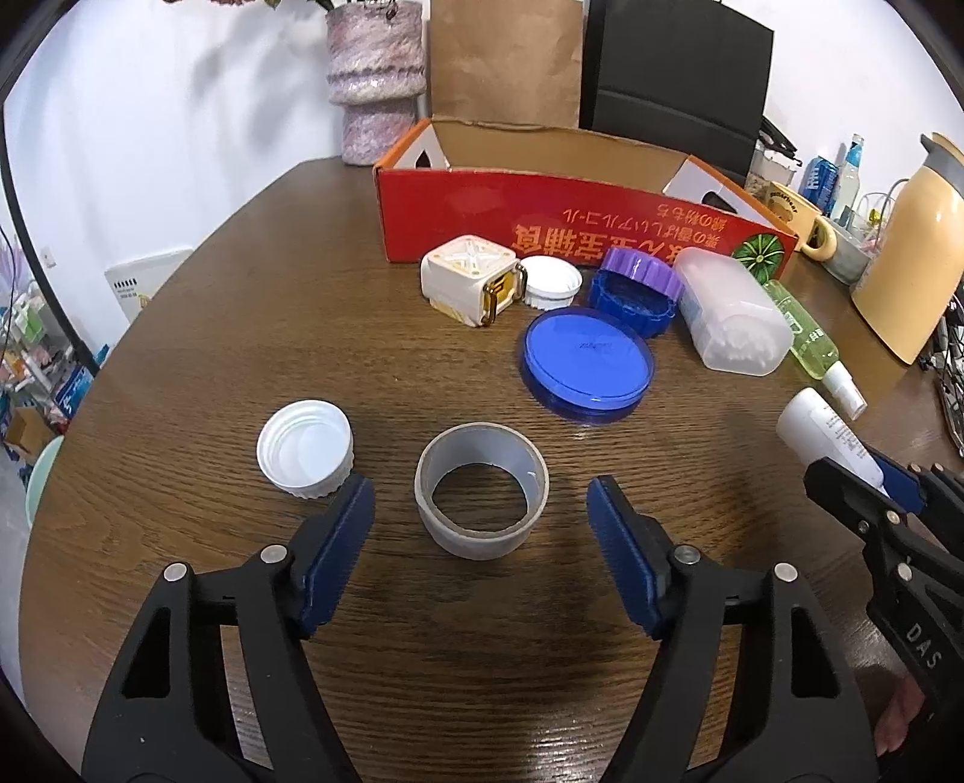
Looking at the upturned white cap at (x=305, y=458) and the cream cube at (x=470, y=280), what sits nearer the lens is the upturned white cap.
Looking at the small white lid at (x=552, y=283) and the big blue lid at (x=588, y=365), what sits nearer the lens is the big blue lid.
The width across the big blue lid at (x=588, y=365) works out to 6 cm.
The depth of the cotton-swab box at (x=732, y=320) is 17 cm.
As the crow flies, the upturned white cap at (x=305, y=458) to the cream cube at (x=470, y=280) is 11 cm.
